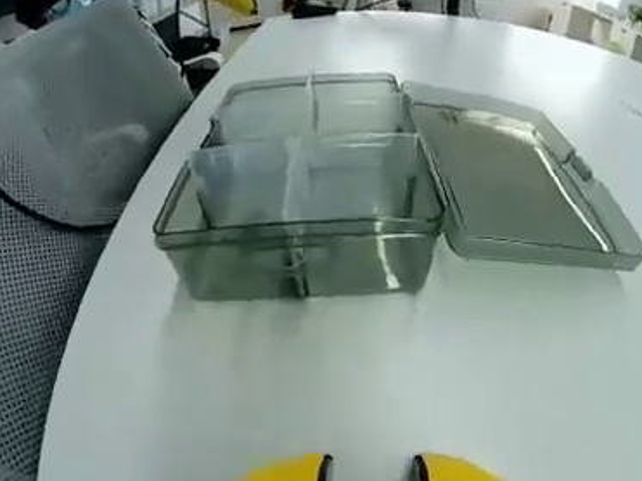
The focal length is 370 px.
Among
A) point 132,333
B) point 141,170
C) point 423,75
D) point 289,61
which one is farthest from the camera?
point 289,61

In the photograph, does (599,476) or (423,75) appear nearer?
(599,476)

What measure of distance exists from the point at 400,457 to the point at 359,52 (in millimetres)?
469

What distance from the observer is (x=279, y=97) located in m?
0.254

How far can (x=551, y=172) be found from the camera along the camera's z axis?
0.650ft

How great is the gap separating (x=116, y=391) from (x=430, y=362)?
142mm

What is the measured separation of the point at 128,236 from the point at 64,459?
0.142 meters

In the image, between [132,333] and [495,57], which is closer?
[132,333]

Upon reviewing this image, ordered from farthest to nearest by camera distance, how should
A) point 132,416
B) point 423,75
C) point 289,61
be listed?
point 289,61 > point 423,75 > point 132,416

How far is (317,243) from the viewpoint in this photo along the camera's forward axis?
0.450ft

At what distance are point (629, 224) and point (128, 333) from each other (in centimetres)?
27.3

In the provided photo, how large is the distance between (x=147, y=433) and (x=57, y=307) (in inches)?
5.35

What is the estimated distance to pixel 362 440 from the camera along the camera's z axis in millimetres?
118

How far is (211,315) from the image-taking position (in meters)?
0.166

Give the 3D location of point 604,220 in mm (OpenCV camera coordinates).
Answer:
(160, -18, 164)

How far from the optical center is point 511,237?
0.150 metres

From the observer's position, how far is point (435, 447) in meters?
0.113

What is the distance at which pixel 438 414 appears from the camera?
122mm

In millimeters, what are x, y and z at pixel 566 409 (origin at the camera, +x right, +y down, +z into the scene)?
(100, 66, 113)

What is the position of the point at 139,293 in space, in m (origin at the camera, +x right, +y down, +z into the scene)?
(-0.100, 0.025, 0.181)

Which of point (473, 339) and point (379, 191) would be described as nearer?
point (473, 339)

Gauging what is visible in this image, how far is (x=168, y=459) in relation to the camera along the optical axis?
4.62 inches

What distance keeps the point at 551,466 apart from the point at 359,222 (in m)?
0.120
